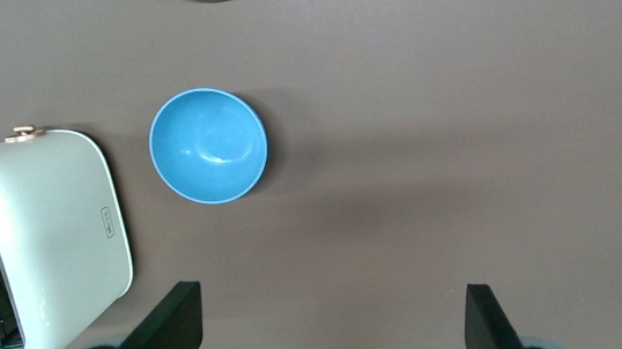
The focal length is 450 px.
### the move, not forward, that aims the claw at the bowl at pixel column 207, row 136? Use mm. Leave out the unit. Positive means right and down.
-181, -13

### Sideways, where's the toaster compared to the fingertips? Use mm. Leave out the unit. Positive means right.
-304

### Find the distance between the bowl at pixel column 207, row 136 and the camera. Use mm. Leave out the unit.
545

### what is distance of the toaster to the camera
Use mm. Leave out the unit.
461

